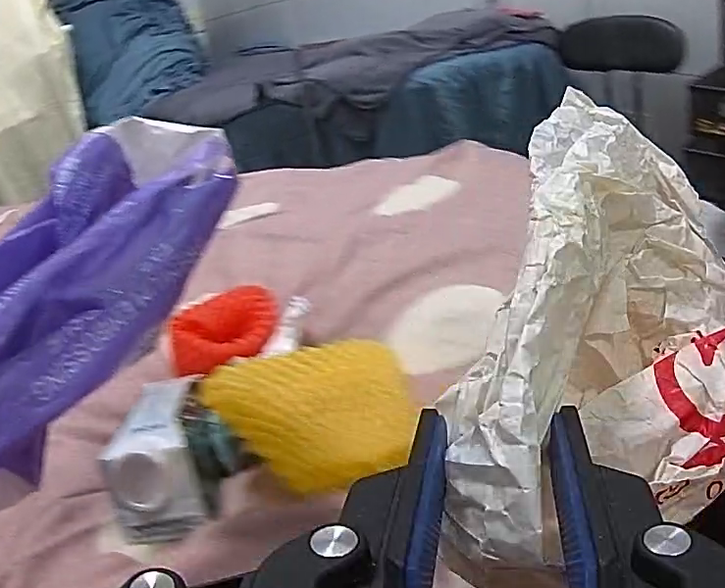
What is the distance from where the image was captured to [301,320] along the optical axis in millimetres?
367

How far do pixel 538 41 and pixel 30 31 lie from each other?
1.447 meters

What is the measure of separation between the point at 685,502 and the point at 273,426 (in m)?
0.167

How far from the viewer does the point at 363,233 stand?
17.29 inches

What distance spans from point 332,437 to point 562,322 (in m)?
0.141

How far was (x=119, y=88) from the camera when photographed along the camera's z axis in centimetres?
198.3

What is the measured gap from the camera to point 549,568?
0.101m

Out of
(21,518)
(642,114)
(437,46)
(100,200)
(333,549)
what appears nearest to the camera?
(333,549)

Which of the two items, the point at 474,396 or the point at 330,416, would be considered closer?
the point at 474,396

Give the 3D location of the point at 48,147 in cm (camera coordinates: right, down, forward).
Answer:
(-95.0, -41.1, 158.1)

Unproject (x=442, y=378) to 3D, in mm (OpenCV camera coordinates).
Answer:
(39, 41, 292)

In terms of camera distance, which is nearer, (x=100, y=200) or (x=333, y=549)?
(x=333, y=549)

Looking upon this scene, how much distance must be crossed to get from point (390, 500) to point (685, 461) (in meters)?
0.066

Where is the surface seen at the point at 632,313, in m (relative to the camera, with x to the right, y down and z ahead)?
(0.062, 0.005, 0.131)

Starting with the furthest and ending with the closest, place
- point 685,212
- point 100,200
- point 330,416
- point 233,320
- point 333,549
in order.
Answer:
point 233,320 > point 330,416 > point 100,200 > point 685,212 > point 333,549

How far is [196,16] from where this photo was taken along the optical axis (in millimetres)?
2938

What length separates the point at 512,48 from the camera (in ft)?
3.830

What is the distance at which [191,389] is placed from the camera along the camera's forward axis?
13.11 inches

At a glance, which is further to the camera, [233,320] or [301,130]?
[301,130]

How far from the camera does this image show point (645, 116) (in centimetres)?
127.1

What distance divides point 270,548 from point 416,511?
6.01 inches

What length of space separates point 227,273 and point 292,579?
16.30 inches

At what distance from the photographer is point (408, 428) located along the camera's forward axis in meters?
0.243
